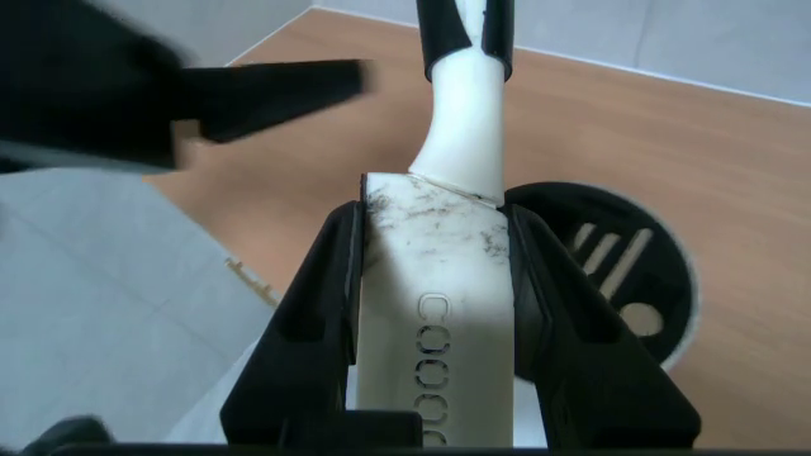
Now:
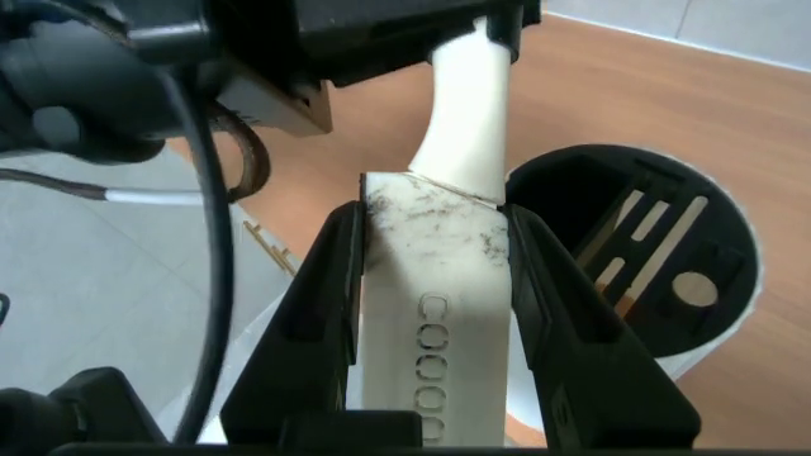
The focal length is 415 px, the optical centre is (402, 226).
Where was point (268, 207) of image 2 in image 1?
[248, 244]
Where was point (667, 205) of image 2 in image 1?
[617, 237]
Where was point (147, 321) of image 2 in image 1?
[131, 359]
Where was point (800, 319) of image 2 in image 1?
[759, 335]
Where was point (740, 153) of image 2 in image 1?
[698, 176]
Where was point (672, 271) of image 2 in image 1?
[620, 302]
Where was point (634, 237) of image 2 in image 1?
[585, 270]
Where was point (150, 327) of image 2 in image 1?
[133, 365]
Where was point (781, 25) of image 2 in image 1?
[726, 57]
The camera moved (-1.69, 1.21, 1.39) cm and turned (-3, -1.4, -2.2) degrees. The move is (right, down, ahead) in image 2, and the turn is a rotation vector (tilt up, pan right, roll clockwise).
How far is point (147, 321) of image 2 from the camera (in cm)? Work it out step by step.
Match in image 1: (131, 359)
Lens distortion: small
Without the rotation = (131, 359) rotated by (3, 1.4, 2.2) degrees = (145, 324)
Disparity in y = 324 - 321 = 3 px, too small to triangulate
Estimated depth ~ 112.9 cm
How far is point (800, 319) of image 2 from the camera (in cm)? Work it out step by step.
Match in image 1: (759, 335)
Lens distortion: small
Without the rotation = (759, 335) rotated by (3, 1.4, 2.2) degrees = (768, 328)
Disparity in x = 768 - 800 = -32 px
Pixels from centre = 768 - 402 = 366 px
Depth = (focal length * move right - pixels from centre * move ahead) / disparity = (415 * (-1.69) - 366 * 1.39) / (-32) = (-701.35 - 508.74) / (-32) = -1210.09 / (-32) = 37.8 cm
